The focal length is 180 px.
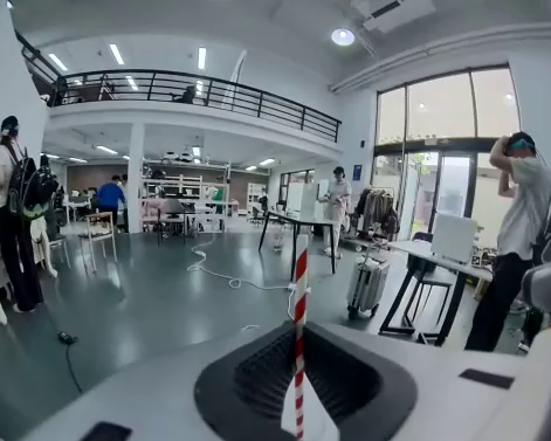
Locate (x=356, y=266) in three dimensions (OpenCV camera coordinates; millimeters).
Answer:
(665, 377, 1332)

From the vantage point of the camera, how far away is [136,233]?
375.0 centimetres

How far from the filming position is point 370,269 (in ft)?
4.13

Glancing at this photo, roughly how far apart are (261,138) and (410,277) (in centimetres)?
444.8

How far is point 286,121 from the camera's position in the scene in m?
4.88

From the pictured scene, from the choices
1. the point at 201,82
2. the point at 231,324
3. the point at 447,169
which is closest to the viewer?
the point at 231,324

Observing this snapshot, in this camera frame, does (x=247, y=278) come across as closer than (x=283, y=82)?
Yes

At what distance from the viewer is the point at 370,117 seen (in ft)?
14.03

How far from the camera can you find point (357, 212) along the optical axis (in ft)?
14.73

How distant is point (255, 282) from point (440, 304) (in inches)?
93.84

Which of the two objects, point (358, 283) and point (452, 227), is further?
point (358, 283)

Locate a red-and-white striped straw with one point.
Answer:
[301,318]

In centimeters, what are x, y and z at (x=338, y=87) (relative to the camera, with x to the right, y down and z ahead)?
(194.9, -446.6, 487.9)

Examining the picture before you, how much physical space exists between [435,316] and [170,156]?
5.56 metres

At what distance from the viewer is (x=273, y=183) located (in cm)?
801.1

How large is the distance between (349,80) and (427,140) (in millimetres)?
3077

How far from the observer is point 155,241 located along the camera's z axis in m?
3.39

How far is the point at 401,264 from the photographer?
286.2cm

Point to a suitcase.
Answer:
(366, 283)
